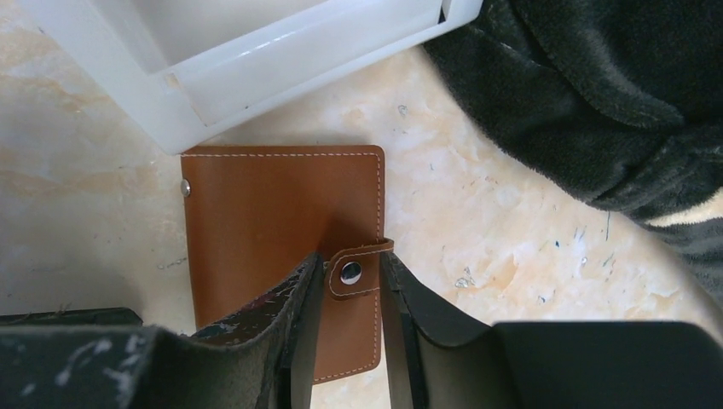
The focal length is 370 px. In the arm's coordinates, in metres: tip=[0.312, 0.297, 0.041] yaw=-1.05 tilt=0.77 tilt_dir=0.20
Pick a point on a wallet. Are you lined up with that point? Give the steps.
Wallet: at (285, 202)
Where the gripper would land, going straight down: (350, 256)
Offset right in the image ≈ -0.025 m
Offset up in the image ≈ 0.022 m
Image right, in the arm's axes = (cos(yaw), sin(yaw)) = (cos(-1.05), sin(-1.05)) = (0.498, -0.867)
Image up, in the arm's axes = (-sin(yaw), cos(yaw)) = (0.867, 0.498)
Move = offset right · image right + offset up · image up = -0.025 · (0.498, -0.867) + 0.022 · (0.867, 0.498) = (0.007, 0.033) m
Goal = tip + move = (0.312, 0.297) + (0.007, 0.033) = (0.319, 0.330) m
Length of the move = √(0.007² + 0.033²) = 0.034 m
Lined up (within 0.02 m)? 0.034 ≥ 0.02, so no
